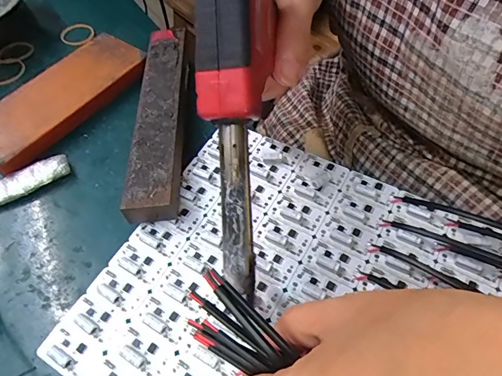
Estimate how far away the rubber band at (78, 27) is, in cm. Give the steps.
Edge pixels: (61, 41), (93, 28)
Actual span: about 3.4 cm
Span in pixels = sqrt((93 - 61)^2 + (41 - 28)^2) = 35 px
Focal length: about 390 px
Depth = focal length * actual span / span in pixels = 390 * 3.4 / 35 = 37.9 cm
